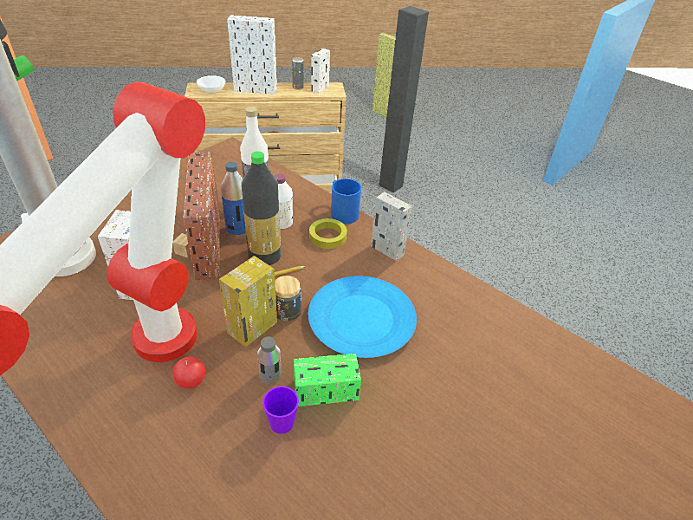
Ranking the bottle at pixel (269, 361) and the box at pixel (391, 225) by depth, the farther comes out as the box.
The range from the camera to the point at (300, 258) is 1.41 metres.
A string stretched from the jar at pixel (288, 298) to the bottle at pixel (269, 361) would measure 0.18 metres.
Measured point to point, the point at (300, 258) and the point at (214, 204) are 0.27 metres apart.
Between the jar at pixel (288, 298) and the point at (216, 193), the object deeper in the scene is the point at (216, 193).
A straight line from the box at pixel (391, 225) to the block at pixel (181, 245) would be 0.55 metres long.
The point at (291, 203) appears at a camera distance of 1.47 metres.
